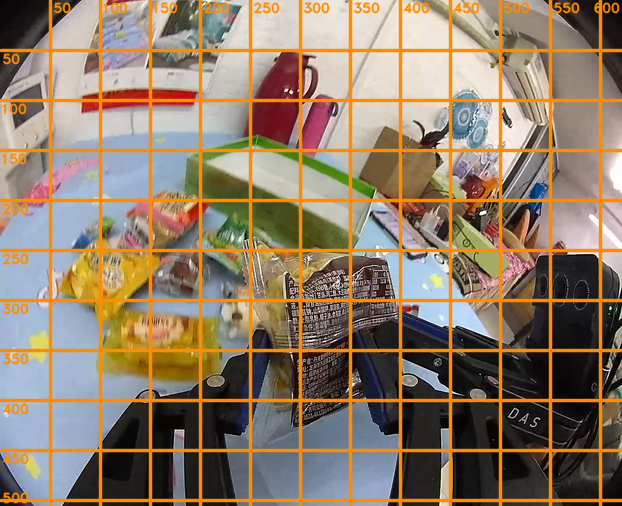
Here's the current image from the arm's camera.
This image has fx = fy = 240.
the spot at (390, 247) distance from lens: 17.4 inches
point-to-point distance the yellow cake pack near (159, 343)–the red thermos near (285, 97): 24.0 inches
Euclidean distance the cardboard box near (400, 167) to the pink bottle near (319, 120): 15.3 inches
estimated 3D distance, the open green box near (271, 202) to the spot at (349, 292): 8.3 inches
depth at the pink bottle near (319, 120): 22.3 inches
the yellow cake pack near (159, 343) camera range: 5.9 inches
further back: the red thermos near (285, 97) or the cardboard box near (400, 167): the cardboard box
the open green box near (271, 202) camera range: 11.6 inches
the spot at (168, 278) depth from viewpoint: 7.9 inches
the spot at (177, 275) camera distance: 8.0 inches
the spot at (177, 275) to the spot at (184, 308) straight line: 1.4 inches
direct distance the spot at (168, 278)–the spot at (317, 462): 8.5 inches
